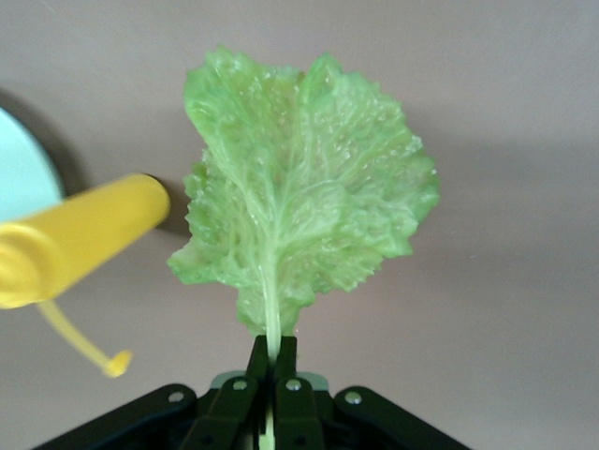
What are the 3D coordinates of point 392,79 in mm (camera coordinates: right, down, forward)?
(68, -110, 269)

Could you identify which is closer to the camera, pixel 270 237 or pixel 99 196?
pixel 270 237

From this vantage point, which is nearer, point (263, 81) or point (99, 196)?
point (263, 81)

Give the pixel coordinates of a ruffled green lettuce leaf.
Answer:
(299,197)

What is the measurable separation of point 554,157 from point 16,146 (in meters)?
0.438

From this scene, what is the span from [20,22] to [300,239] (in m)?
0.293

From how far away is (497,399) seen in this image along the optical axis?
14.34 inches

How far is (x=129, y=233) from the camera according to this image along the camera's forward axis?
25.9 cm

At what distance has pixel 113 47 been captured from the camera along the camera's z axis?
27.8 centimetres

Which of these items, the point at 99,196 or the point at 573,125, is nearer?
the point at 99,196

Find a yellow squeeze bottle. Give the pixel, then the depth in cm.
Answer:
(75,239), 20.5 cm

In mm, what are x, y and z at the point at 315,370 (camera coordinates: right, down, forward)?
(14, 148, 371)

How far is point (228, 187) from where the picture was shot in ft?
0.554

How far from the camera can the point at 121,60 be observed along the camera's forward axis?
0.281 meters

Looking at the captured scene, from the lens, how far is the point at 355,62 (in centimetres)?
26.7

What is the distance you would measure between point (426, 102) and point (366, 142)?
138mm

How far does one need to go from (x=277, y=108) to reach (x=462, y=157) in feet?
0.601

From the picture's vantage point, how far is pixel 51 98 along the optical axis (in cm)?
29.6

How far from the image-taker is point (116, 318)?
1.213 ft
